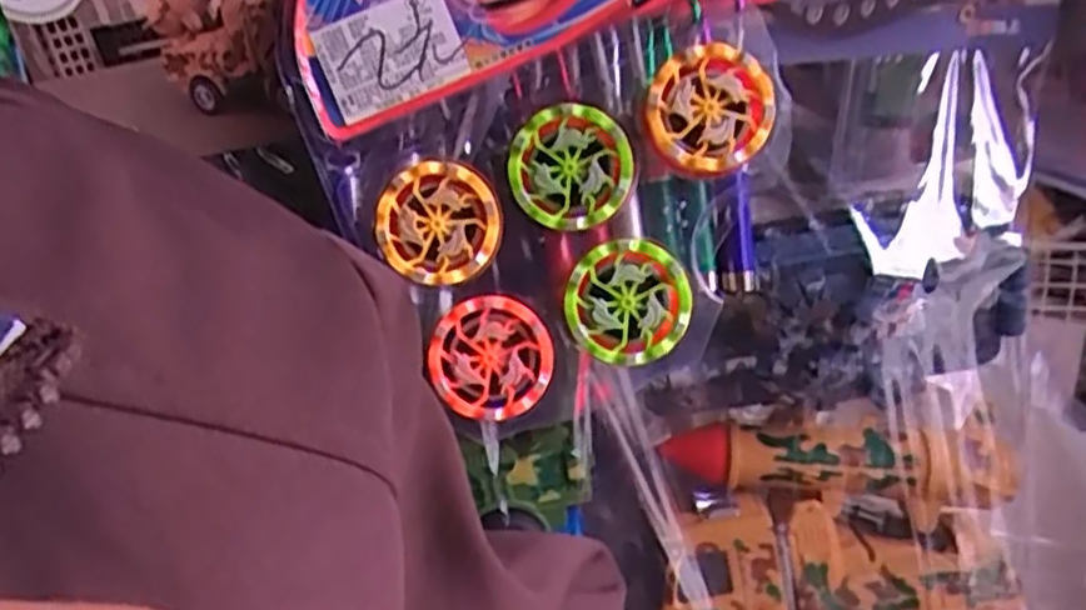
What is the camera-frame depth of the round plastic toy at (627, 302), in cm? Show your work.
Opposite edges: (562, 303), (694, 303)
True size across the view ≈ 4.4 cm
Size in the image = 694 − 562 = 132 px
Focal length ≈ 910 px
Depth = focal length × true size / size in the image = 910 × 4.4 / 132 = 30.3 cm
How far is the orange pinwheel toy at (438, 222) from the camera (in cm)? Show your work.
Opposite edges: (373, 222), (502, 222)
True size across the view ≈ 4.4 cm
Size in the image = 502 − 373 = 129 px
Depth = focal length × true size / size in the image = 910 × 4.4 / 129 = 31.0 cm
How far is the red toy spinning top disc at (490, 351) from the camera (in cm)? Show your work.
Opposite edges: (425, 360), (554, 360)
True size across the view ≈ 4.4 cm
Size in the image = 554 − 425 = 129 px
Depth = focal length × true size / size in the image = 910 × 4.4 / 129 = 31.0 cm
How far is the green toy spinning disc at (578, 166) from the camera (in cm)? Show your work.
Opposite edges: (570, 102), (570, 231)
True size across the view ≈ 4.4 cm
Size in the image = 231 − 102 = 129 px
Depth = focal length × true size / size in the image = 910 × 4.4 / 129 = 31.0 cm
